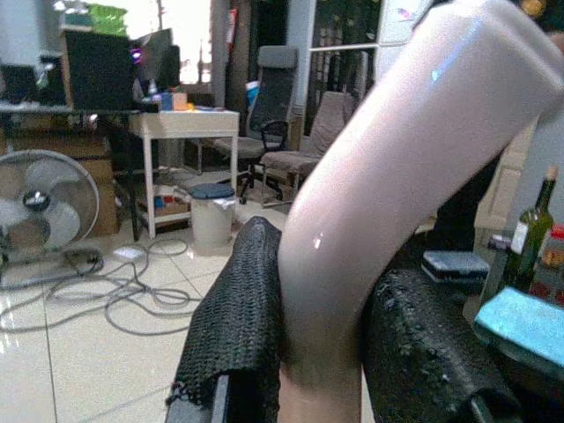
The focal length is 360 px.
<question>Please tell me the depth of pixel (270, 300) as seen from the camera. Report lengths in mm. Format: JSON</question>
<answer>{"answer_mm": 64}</answer>
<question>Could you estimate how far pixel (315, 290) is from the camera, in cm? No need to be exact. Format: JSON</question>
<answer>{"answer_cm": 7}</answer>
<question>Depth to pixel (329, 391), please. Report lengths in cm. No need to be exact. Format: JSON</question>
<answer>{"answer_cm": 8}</answer>
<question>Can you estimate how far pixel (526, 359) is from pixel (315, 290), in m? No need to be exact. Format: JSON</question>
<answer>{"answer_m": 0.73}</answer>
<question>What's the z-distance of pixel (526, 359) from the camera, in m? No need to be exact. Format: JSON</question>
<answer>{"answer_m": 0.62}</answer>
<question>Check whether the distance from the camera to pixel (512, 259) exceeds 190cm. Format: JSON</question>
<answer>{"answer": false}</answer>
